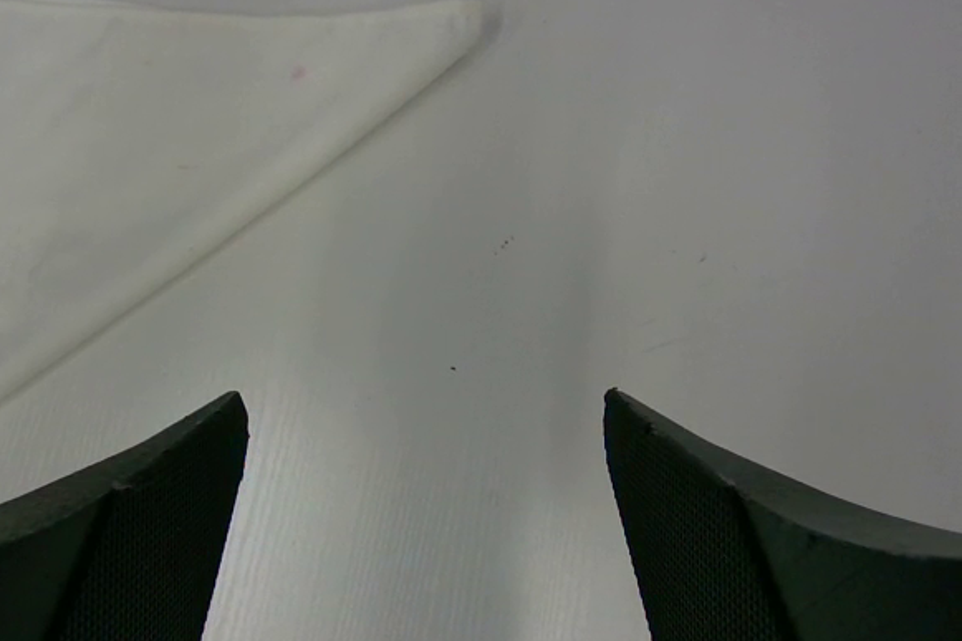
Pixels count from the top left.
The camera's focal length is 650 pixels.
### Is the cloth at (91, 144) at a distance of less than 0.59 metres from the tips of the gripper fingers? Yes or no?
yes

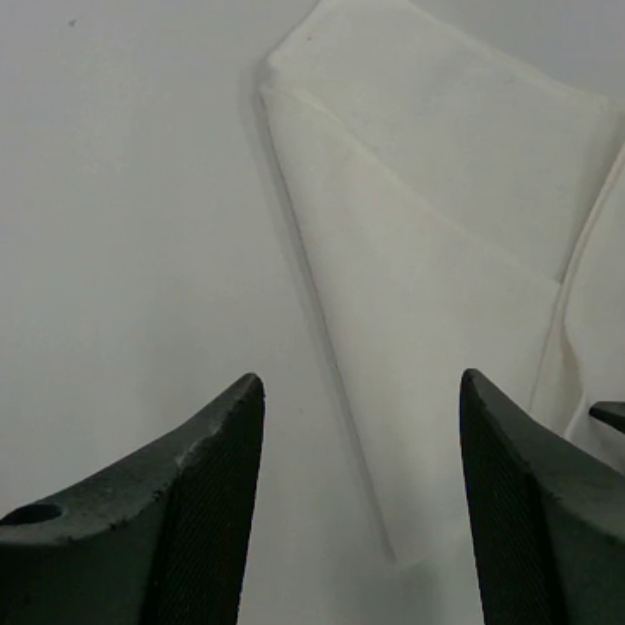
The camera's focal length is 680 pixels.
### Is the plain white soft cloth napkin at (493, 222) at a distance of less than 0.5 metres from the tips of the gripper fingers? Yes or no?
yes

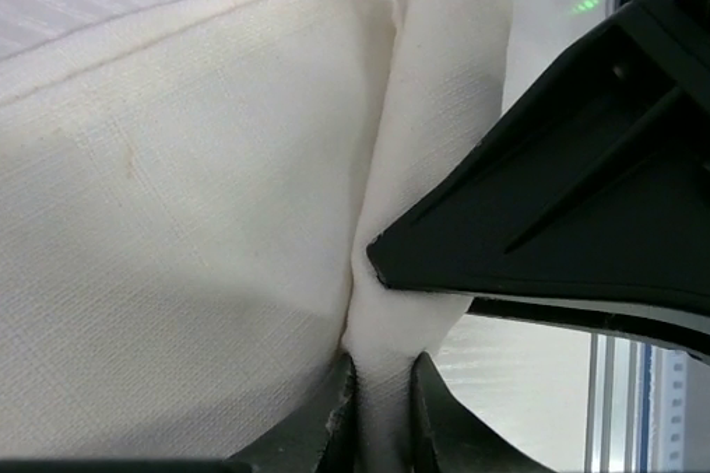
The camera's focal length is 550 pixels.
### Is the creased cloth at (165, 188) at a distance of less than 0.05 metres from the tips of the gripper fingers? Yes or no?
no

